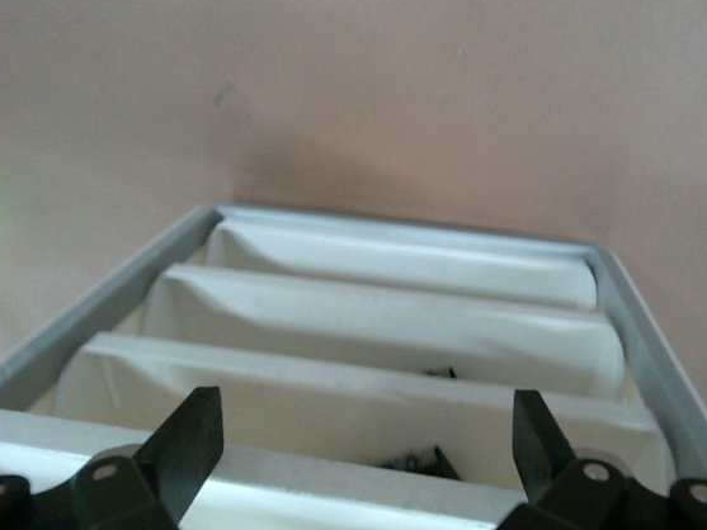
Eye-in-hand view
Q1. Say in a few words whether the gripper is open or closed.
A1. It is open.

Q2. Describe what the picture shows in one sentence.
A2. Two black gripper fingers are in front of a grey-framed unit of white bins against a plain pinkish-beige wall, with small dark items visible in two of the bins.

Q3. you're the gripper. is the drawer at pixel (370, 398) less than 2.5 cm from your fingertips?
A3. nope

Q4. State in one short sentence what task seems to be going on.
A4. The gripper seems to be reaching toward a set of white bins, perhaps to pick out a small dark item.

